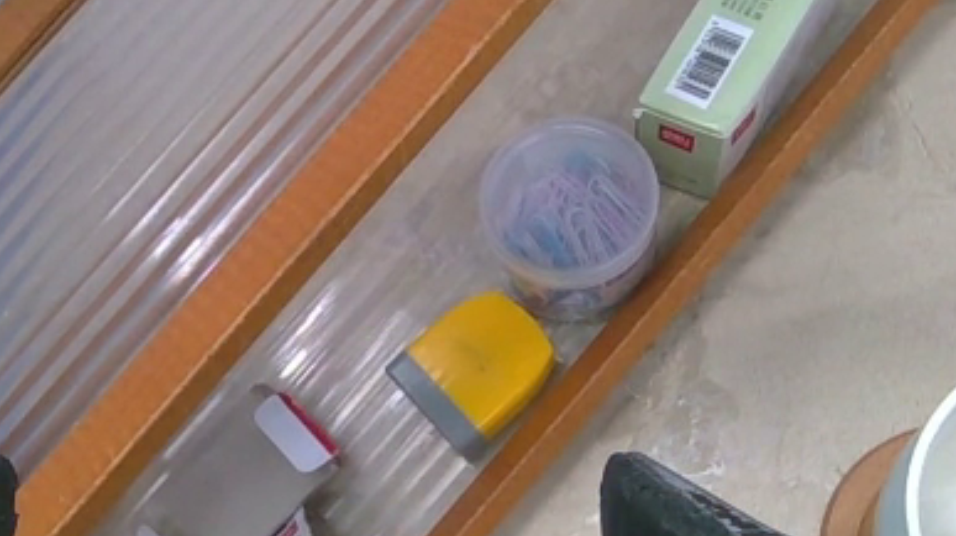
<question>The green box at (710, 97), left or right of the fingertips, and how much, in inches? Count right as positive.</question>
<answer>+5.0</answer>
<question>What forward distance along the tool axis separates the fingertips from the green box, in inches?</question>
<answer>7.3</answer>
